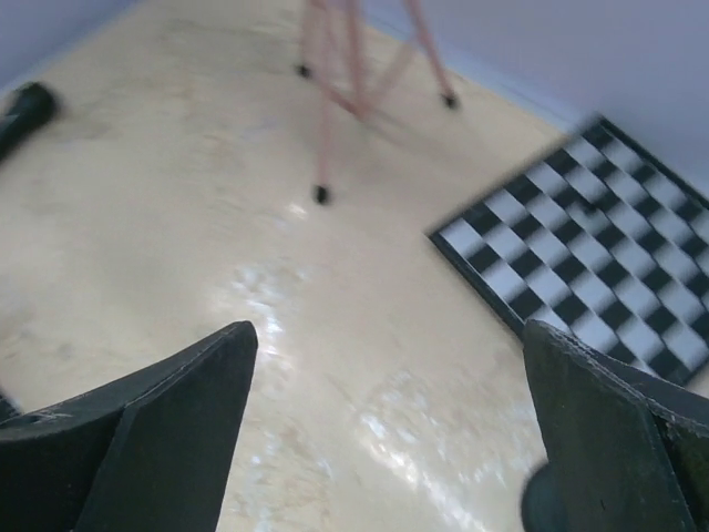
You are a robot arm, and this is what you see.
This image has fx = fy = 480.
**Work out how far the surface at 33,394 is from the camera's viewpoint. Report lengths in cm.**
55.6 cm

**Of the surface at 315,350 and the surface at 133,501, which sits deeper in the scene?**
the surface at 315,350

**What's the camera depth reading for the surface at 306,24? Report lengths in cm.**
77.6 cm

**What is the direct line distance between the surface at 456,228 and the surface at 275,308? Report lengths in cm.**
23.9 cm

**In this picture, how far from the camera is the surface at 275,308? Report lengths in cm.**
57.8 cm

